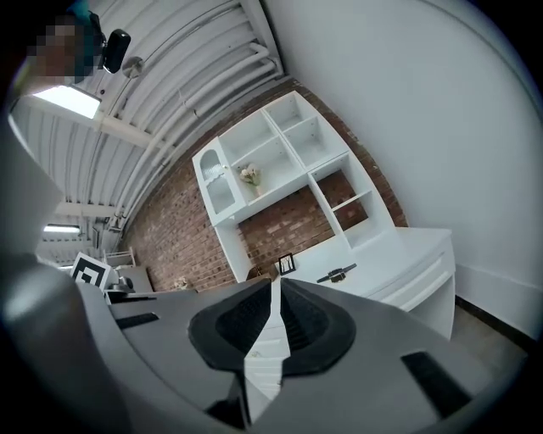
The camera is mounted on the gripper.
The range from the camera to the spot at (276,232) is 42 in.
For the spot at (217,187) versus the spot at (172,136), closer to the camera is the spot at (217,187).
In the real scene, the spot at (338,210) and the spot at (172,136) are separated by 77 in, point to point.
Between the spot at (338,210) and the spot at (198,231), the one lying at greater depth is the spot at (198,231).
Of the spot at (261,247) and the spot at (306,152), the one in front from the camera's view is the spot at (306,152).
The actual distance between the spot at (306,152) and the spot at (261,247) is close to 34 in.
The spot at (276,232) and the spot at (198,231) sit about 35 in from each other.
